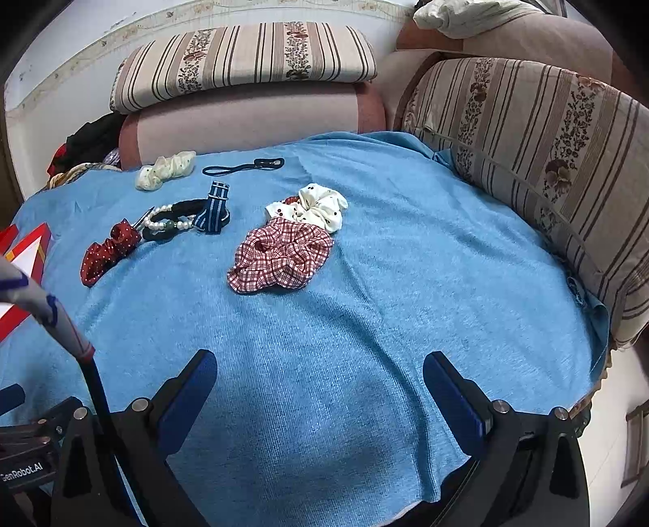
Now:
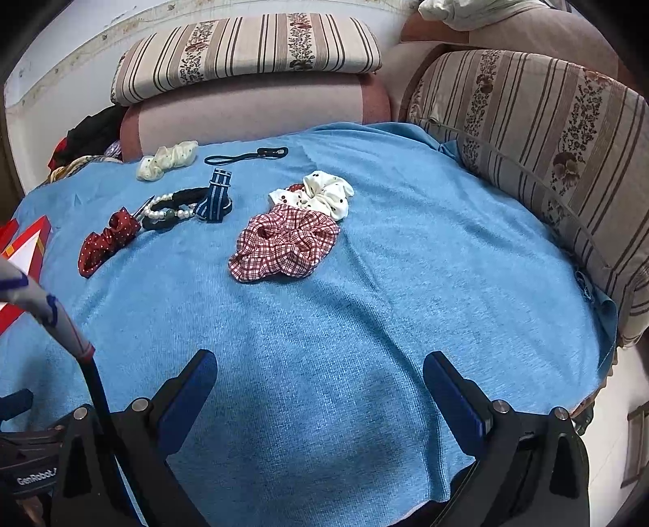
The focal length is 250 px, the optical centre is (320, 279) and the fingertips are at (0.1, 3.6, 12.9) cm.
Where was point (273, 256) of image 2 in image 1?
[269, 269]
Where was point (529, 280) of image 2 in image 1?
[521, 287]
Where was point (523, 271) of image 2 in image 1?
[515, 279]
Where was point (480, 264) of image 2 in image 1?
[471, 273]
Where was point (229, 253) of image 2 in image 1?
[228, 265]
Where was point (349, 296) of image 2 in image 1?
[341, 307]
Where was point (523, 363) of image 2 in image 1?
[512, 369]
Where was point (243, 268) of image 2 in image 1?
[241, 280]
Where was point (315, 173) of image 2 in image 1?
[310, 186]
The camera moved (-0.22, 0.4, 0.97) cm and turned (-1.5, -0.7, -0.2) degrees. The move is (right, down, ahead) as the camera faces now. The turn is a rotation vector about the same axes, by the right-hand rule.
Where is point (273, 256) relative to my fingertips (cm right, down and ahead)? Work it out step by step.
Same point in image 1: (269, 269)
Lens distortion: small
Without the rotation = (269, 269) rotated by (1.5, 0.7, 0.2) degrees = (272, 262)
Parallax in y = 262 - 256 = 6 px, too small to triangulate
Depth by eye ≈ 18.6 cm
Right of the camera = (x - centre x) * depth / focal length = (273 - 320) * 18.6 / 250 = -3.5 cm
Down from the camera = (y - centre y) * depth / focal length = (256 - 279) * 18.6 / 250 = -1.7 cm
From the fingertips = (right, down, depth) - fingertips = (-3.5, -1.7, 18.6) - (0.1, 3.6, 12.9) = (-3.6, -5.3, 5.7) cm
If I closed now, would that point be between the fingertips? no
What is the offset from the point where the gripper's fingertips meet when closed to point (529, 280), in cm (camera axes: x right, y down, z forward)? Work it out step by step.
Same point in image 1: (521, 287)
Lens distortion: too large to triangulate
Depth by eye ≈ 20.0 cm
Right of the camera ≈ 22.8 cm
Down from the camera ≈ 0.1 cm
From the fingertips = (right, down, depth) - fingertips = (22.8, 0.1, 20.0) - (0.1, 3.6, 12.9) = (22.7, -3.5, 7.1) cm
If I closed now, would that point be between the fingertips? no
